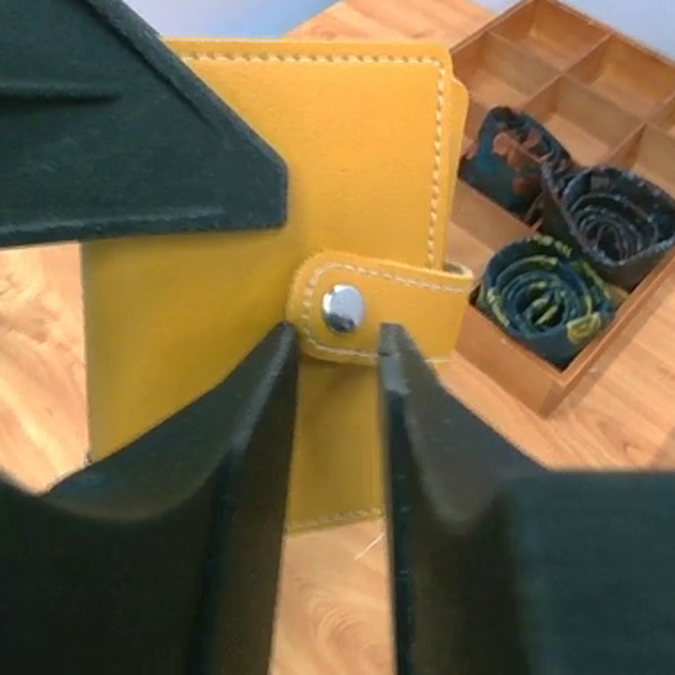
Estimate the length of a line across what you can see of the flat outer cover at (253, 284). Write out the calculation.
Actual size ~ 7.3 cm
Opposite edges: (84, 283), (470, 287)
Size in the image = sqrt((470 - 84)**2 + (287 - 283)**2) = 386 px
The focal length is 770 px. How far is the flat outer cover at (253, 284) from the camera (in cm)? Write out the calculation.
Distance = focal length * actual size / size in the image = 770 * 7.3 / 386 = 14.6 cm
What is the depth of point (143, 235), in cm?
13.4
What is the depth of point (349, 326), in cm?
14.4
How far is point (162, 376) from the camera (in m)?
0.144
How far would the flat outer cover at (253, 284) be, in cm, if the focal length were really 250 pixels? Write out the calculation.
Distance = focal length * actual size / size in the image = 250 * 7.3 / 386 = 4.7 cm
